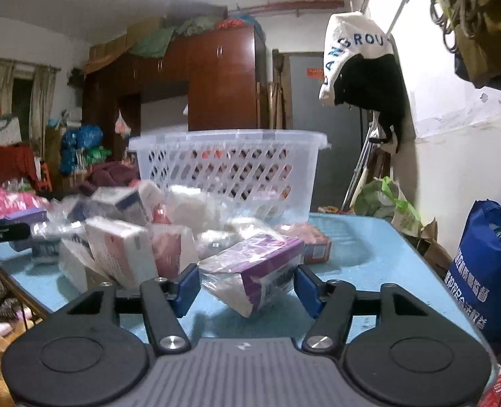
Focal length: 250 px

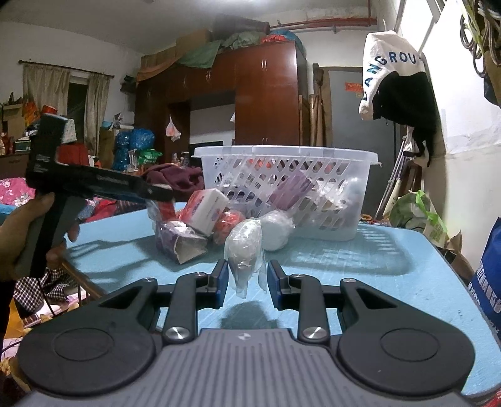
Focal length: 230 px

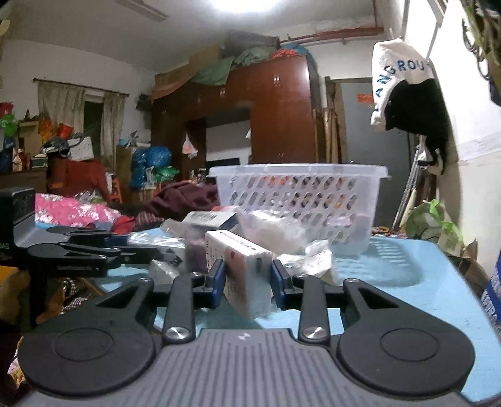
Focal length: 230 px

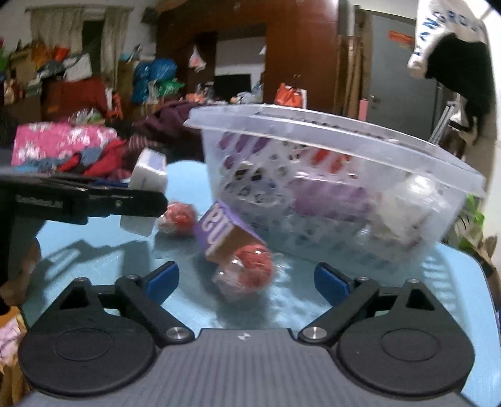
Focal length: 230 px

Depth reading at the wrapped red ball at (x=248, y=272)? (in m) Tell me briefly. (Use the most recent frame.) Approximately 0.16 meters.
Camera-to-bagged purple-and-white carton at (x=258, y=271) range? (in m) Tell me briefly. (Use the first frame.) 0.12 meters or so.
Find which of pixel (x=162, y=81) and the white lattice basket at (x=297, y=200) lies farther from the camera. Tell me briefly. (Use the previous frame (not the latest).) Pixel (x=162, y=81) is further.
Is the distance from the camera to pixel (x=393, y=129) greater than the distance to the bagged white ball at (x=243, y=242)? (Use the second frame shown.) yep
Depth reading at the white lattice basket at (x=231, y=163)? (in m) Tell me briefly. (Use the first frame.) Estimated at 0.31 meters.
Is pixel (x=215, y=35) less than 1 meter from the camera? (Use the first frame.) nope
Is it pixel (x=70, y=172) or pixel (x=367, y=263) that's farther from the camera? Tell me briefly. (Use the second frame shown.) Probably pixel (x=367, y=263).
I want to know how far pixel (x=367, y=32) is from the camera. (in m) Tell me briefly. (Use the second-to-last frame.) 2.14 meters from the camera.
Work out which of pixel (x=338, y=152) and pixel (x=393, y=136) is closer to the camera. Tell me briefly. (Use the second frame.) The closer one is pixel (x=338, y=152).
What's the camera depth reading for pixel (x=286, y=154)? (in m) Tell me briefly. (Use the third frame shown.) 2.56 meters from the camera.
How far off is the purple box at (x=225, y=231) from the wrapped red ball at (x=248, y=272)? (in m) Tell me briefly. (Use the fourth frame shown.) Close to 0.04 meters.
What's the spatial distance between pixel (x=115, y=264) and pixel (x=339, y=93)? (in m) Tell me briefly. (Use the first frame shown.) Estimated: 1.29 meters.
